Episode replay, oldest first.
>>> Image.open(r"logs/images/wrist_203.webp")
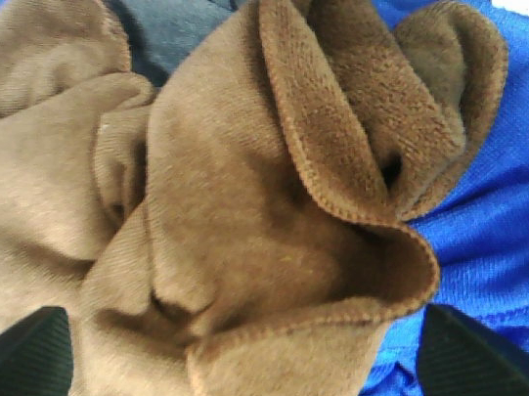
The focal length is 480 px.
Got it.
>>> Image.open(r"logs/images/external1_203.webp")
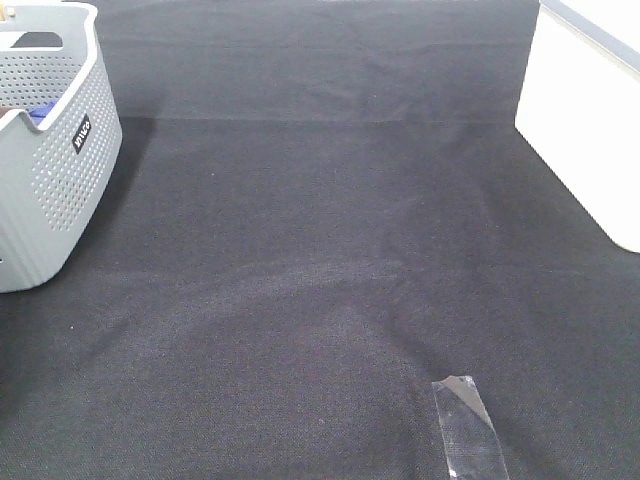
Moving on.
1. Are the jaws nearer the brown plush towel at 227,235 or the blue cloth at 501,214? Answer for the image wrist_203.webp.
brown plush towel
